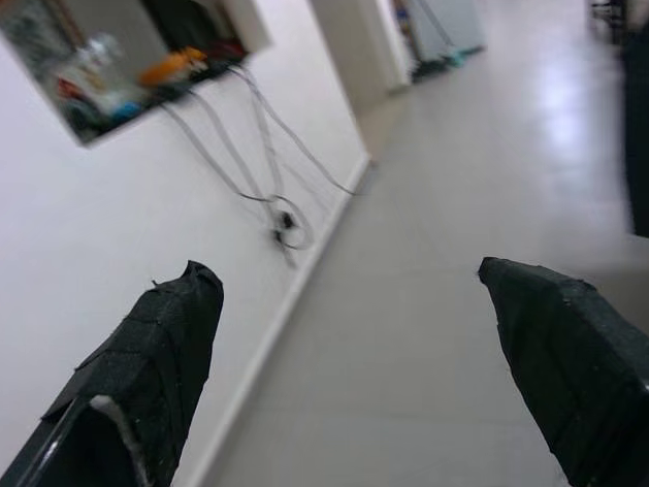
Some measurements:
Along the camera's viewing axis, how much farther is point 221,447 than point 626,450? Round it.
=> 95 cm
Looking at this photo, what's the depth of point 179,114? Round it.
=> 100 cm
What's the camera-distance offset of point 490,265 beyond point 608,360? Round it.
=> 4 cm
From the camera, how far is point 166,287? Round it.
=> 9 cm
What depth would a depth sensor at the camera report for point 94,110? Round it.
=> 96 cm
How far is it from point 166,287 over to point 490,265? Round it.
=> 7 cm
Compute the norm of the vector from point 221,447 to point 608,360. Round it.
=> 109 cm
